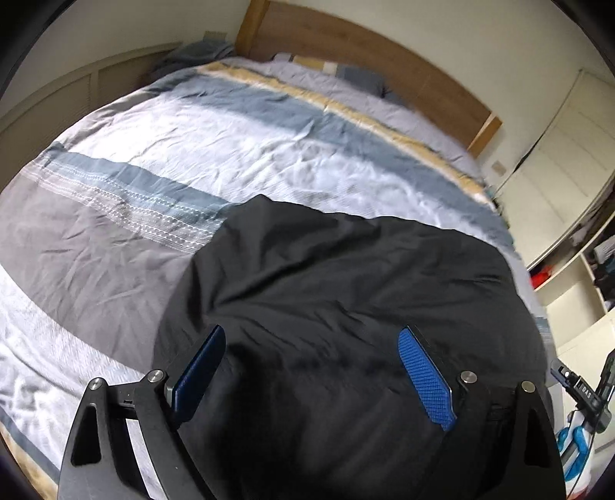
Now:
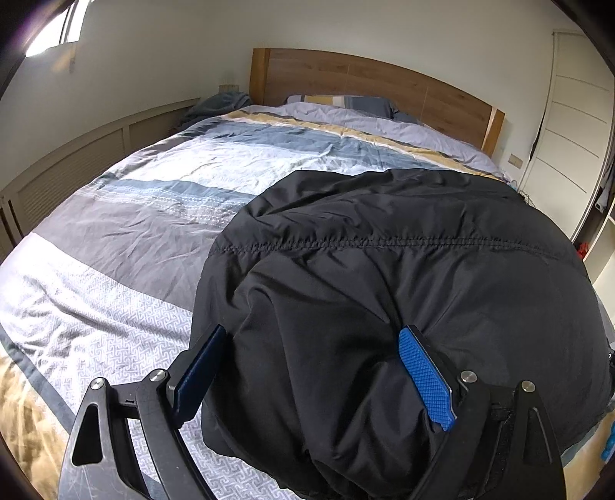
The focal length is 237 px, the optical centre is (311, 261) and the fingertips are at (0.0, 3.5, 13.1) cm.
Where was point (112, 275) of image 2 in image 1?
[54, 316]
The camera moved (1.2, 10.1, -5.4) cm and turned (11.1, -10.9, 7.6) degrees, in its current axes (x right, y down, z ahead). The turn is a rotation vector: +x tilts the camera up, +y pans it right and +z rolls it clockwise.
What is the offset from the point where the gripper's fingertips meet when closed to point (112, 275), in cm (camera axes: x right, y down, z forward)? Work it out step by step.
Same point in image 1: (54, 316)
Lens distortion: too large to triangulate
Estimated depth ≈ 21.3 cm
Right of the camera ≈ -24.4 cm
Down from the camera ≈ 1.7 cm
From the fingertips = (right, down, depth) − fingertips = (-24.4, 1.7, 21.3) − (0.0, 3.5, 13.1) = (-24.4, -1.8, 8.2) cm
Would the fingertips close on that exact spot? no
